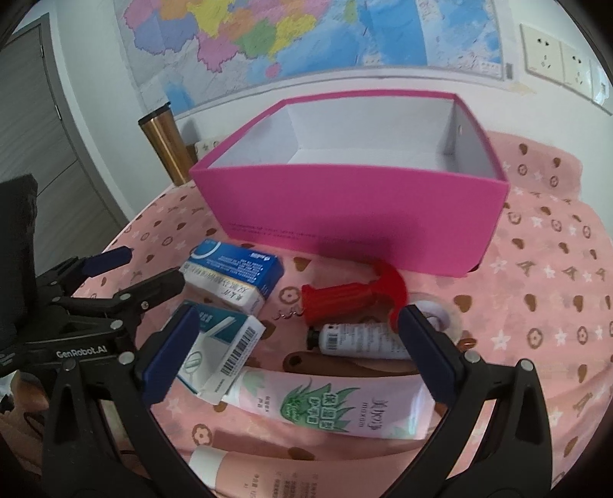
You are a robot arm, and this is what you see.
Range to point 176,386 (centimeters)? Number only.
16.3
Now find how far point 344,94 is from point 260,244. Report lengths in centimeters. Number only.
26.5
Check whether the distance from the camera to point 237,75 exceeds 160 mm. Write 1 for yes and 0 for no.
1
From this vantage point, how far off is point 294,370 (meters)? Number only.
0.150
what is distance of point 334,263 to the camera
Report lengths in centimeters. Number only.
22.6
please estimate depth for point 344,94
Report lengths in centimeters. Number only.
31.3
